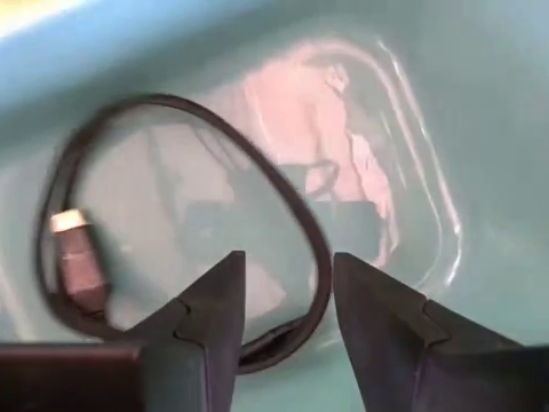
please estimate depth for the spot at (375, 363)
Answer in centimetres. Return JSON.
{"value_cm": 7.9}
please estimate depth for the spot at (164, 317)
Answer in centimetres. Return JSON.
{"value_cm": 6.5}
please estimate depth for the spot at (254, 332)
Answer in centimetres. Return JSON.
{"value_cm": 18.4}
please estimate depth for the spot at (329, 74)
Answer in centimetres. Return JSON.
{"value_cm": 17.6}
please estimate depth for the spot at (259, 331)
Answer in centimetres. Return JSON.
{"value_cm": 18.4}
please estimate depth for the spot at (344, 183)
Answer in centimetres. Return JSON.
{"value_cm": 18.2}
